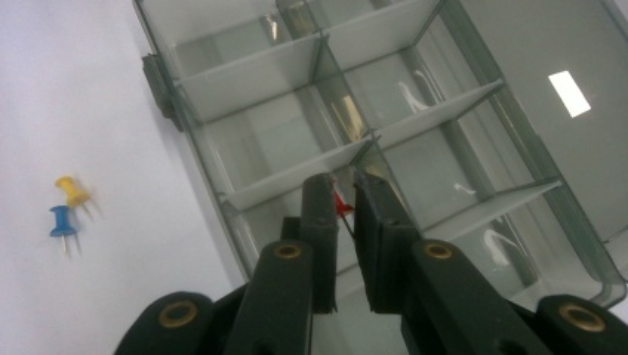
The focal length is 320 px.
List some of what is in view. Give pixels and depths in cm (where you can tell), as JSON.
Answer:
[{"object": "yellow pushpin", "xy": [71, 191], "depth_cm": 14.6}, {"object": "blue pushpin", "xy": [61, 222], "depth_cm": 14.2}, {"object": "small red pushpin", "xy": [341, 204]}]

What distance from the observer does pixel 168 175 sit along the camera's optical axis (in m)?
0.16

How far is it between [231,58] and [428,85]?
108 mm

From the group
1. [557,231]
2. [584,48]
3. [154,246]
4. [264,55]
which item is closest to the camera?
[264,55]

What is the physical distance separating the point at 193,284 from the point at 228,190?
46mm

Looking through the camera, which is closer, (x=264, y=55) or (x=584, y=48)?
(x=264, y=55)

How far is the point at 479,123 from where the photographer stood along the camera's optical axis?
17.6cm

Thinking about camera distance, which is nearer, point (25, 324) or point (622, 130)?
point (25, 324)

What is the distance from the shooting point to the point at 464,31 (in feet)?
0.48

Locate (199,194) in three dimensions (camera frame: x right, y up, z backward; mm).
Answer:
(-55, -8, -156)

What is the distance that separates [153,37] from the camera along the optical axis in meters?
0.13

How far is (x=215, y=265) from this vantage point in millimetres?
150

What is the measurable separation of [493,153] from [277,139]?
0.12 m

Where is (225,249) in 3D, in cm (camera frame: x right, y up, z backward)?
(-4.1, -3.4, -15.2)

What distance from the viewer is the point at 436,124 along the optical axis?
0.17m

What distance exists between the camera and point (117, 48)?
166mm

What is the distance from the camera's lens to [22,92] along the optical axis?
157 mm

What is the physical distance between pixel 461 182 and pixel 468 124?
0.107ft
